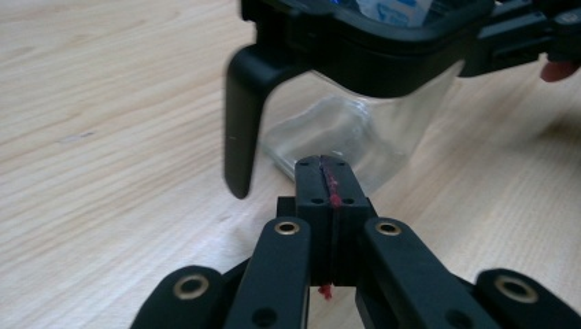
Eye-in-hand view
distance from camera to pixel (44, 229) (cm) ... 12.7
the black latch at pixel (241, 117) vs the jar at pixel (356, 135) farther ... jar
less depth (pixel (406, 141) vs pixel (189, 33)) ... pixel (406, 141)
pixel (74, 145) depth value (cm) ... 15.9
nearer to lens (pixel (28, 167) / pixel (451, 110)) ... pixel (28, 167)
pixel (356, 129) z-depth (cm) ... 18.5
